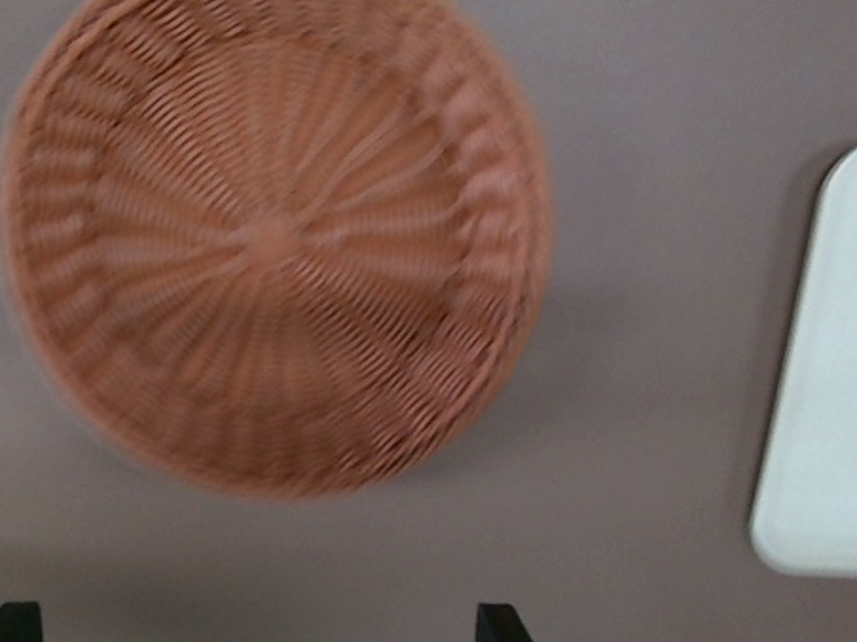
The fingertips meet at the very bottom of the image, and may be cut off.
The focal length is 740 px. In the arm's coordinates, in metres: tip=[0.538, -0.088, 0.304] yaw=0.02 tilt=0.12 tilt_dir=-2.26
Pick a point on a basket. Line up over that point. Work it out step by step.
Basket: pixel (272, 216)
Where the gripper would land: (334, 343)
Error right in the image ≈ -0.035 m
Error up in the image ≈ 0.076 m
Image right, in the arm's axes = (cos(yaw), sin(yaw)) = (cos(0.02), sin(0.02)) = (1.000, 0.020)
Image up, in the arm's axes = (-sin(yaw), cos(yaw)) = (-0.020, 1.000)
Move = error right · image right + error up · image up = -0.035 · (1.000, 0.020) + 0.076 · (-0.020, 1.000) = (-0.037, 0.075) m
Target = tip + move = (0.538, -0.088) + (-0.037, 0.075) = (0.501, -0.013) m
Length of the move = √((-0.037)² + 0.075²) = 0.084 m
Lined up to begin with (within 0.02 m)? 0.084 ≥ 0.02, so no
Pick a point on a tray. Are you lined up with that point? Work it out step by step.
Tray: pixel (856, 391)
Where the gripper would land: (334, 343)
Error right in the image ≈ 0.313 m
Error up in the image ≈ -0.029 m
Image right, in the arm's axes = (cos(yaw), sin(yaw)) = (cos(0.02), sin(0.02)) = (1.000, 0.020)
Image up, in the arm's axes = (-sin(yaw), cos(yaw)) = (-0.020, 1.000)
Move = error right · image right + error up · image up = 0.313 · (1.000, 0.020) + (-0.029) · (-0.020, 1.000) = (0.314, -0.023) m
Target = tip + move = (0.538, -0.088) + (0.314, -0.023) = (0.852, -0.111) m
Length of the move = √(0.314² + (-0.023)²) = 0.315 m
Lined up (within 0.02 m)? 0.315 ≥ 0.02, so no
